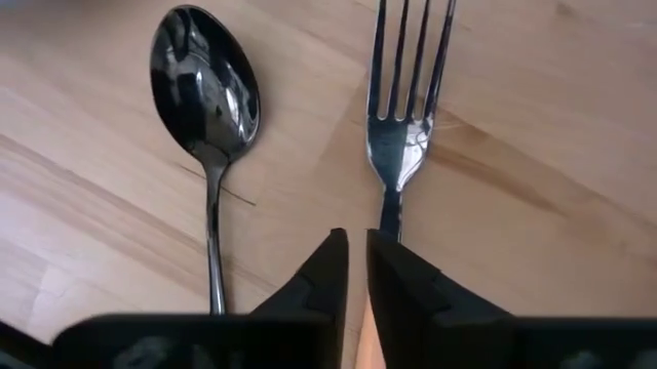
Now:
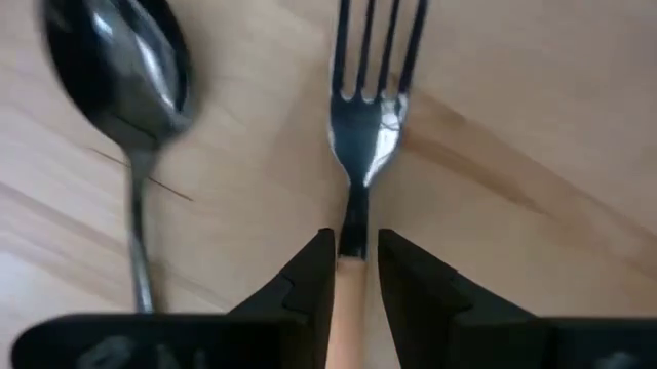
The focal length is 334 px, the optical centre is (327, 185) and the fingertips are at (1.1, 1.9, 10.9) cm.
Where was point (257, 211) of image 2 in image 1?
[308, 214]
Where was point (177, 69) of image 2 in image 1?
[248, 101]
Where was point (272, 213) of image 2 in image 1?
[321, 216]
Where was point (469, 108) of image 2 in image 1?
[489, 122]
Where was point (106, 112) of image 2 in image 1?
[193, 136]
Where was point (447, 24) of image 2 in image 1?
[467, 54]
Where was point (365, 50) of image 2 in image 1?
[397, 79]
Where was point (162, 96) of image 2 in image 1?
[236, 123]
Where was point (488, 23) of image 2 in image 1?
[503, 51]
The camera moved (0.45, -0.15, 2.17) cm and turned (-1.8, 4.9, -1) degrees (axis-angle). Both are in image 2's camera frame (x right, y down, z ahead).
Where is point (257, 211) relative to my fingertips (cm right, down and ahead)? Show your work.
Match in image 1: (308, 214)
Lens distortion: small
With the camera's turn undone = (308, 214) rotated by (1.8, -4.9, 1) degrees = (279, 203)
Disparity in x = 279 - 257 = 22 px
Pixels from centre = 279 - 327 = -48 px
Depth = (focal length · move right - pixels from centre · move ahead) / disparity = (334 · 0.45 - (-48) · 2.17) / 22 = (150.3 - (-104.16)) / 22 = 254.46 / 22 = 11.6 cm
Right of the camera = (x - centre x) · depth / focal length = (257 - 327) · 11.6 / 334 = -2.4 cm
Down from the camera = (y - centre y) · depth / focal length = (211 - 185) · 11.6 / 334 = 0.9 cm
Offset = (right, down, depth) - fingertips = (-2.4, 0.9, 11.6) - (1.1, 1.9, 10.9) = (-3.5, -1.0, 0.7) cm
Would the fingertips close on that exact spot? maybe
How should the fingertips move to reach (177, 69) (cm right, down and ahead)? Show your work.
Match in image 1: (248, 101)
Lens distortion: small
With the camera's turn undone = (248, 101) rotated by (1.8, -4.9, 1) degrees = (218, 86)
Disparity in x = 218 - 177 = 41 px
Pixels from centre = 218 - 327 = -109 px
Depth = (focal length · move right - pixels from centre · move ahead) / disparity = (334 · 0.45 - (-109) · 2.17) / 41 = (150.3 - (-236.53)) / 41 = 386.83 / 41 = 9.4 cm
Right of the camera = (x - centre x) · depth / focal length = (177 - 327) · 9.4 / 334 = -4.2 cm
Down from the camera = (y - centre y) · depth / focal length = (69 - 185) · 9.4 / 334 = -3.3 cm
Offset = (right, down, depth) - fingertips = (-4.2, -3.3, 9.4) - (1.1, 1.9, 10.9) = (-5.3, -5.2, -1.5) cm
Would the fingertips close on that exact spot? no
